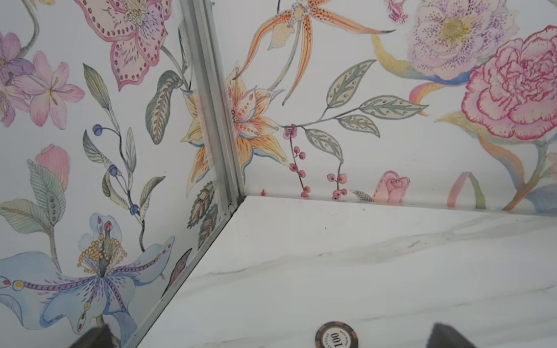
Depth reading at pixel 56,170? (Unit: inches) Close to 13.3 inches.
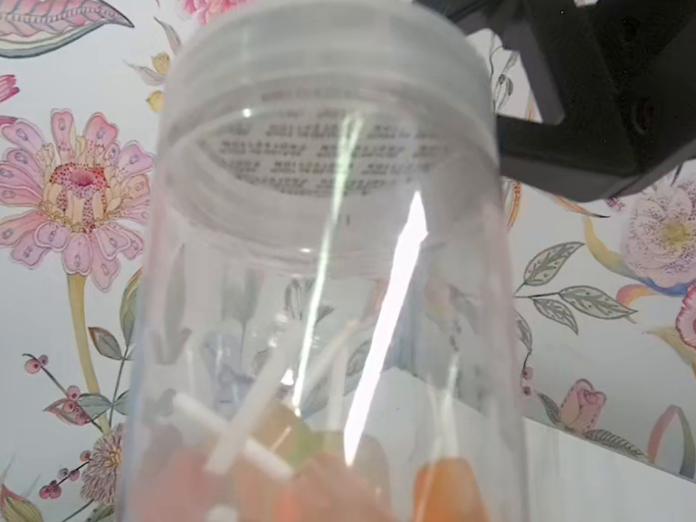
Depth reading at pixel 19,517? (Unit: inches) Close to 20.7 inches.
